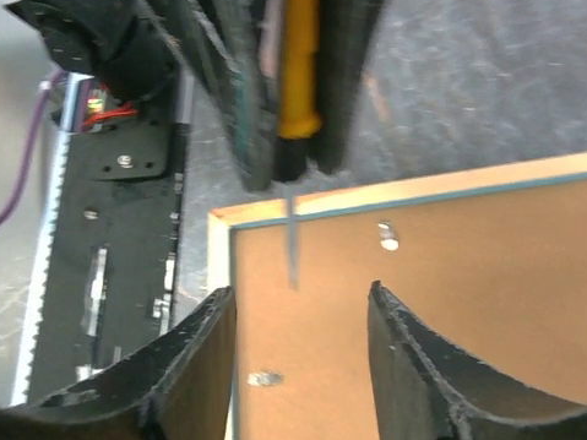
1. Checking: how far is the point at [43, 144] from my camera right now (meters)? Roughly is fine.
0.49
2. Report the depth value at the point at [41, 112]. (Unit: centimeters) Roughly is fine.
51
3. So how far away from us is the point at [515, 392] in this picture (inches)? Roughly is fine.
3
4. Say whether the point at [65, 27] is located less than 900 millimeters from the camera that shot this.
Yes
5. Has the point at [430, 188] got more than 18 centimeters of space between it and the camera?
Yes
